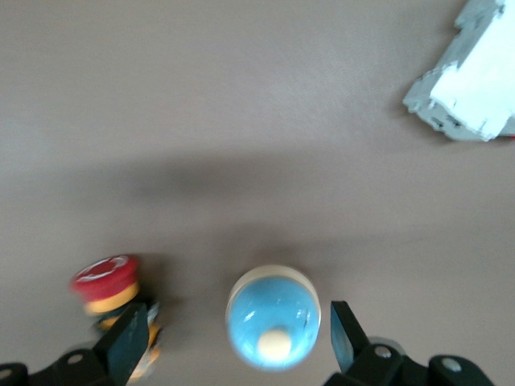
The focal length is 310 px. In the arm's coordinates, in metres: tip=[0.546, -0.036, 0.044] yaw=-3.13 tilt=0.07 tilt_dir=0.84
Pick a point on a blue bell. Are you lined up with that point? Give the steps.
Blue bell: pixel (273, 316)
Going straight down, the gripper lands at: (246, 267)
Offset right in the image ≈ 0.018 m
Offset up in the image ≈ -0.016 m
Image right, in the arm's axes = (cos(yaw), sin(yaw)) = (cos(-3.13), sin(-3.13)) = (-1.000, -0.012)
Image up, in the arm's axes = (-sin(yaw), cos(yaw)) = (0.012, -1.000)
Move = offset right × image right + offset up × image up = 0.018 × (-1.000, -0.012) + (-0.016) × (0.012, -1.000) = (-0.018, 0.016) m
New position = tip + move = (0.546, -0.036) + (-0.018, 0.016) = (0.528, -0.020) m
Distance to move = √((-0.018)² + 0.016²) = 0.024 m
Lined up (within 0.02 m)? 0.024 ≥ 0.02, so no
